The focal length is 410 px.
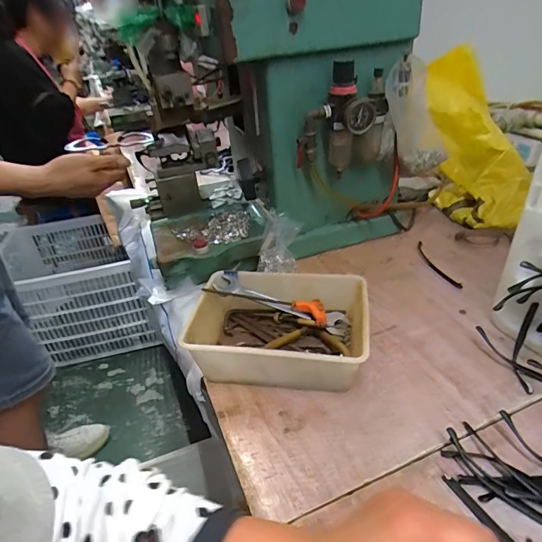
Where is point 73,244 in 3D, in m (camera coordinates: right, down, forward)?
(-0.893, -0.119, 1.866)

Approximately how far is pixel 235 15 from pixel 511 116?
2.198ft

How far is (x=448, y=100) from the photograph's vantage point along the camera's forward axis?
723mm

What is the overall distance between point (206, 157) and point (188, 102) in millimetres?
116

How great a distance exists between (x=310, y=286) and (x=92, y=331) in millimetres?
1237

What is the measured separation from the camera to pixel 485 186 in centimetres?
74.7

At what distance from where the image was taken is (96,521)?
27.1cm

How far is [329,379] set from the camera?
44.5 cm

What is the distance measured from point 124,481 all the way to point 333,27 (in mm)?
729

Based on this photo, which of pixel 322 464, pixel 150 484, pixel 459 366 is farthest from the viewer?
pixel 459 366

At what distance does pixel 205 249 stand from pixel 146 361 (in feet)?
3.714

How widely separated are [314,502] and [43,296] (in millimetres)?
1346

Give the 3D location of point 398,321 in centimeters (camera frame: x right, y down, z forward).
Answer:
(16.9, 6.7, 54.7)

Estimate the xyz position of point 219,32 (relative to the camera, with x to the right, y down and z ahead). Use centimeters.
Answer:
(-6.1, -27.9, 48.4)

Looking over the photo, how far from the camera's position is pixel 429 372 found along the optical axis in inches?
18.66

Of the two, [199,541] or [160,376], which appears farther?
[160,376]

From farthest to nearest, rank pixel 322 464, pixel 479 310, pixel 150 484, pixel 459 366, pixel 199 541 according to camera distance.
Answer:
pixel 479 310, pixel 459 366, pixel 322 464, pixel 150 484, pixel 199 541

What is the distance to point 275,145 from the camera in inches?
22.68

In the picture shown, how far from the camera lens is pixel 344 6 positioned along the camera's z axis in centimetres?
68.4

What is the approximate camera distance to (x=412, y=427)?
0.416m

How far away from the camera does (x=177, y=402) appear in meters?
1.388

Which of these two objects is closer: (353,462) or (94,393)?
(353,462)
